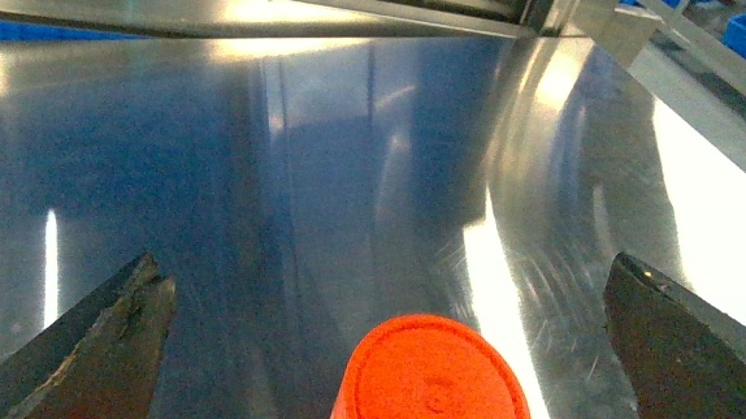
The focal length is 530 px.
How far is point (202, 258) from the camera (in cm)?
25.7
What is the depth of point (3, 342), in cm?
21.1
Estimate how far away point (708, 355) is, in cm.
7.5
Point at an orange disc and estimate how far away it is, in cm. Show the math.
Position in the image: (429, 392)
Endpoints: (342, 386), (519, 386)
Apparent size = 519 − 342 = 177 px
True size ≈ 4.3 cm
Distance from the camera = focal length × true size / apparent size = 530 × 4.3 / 177 = 12.9 cm
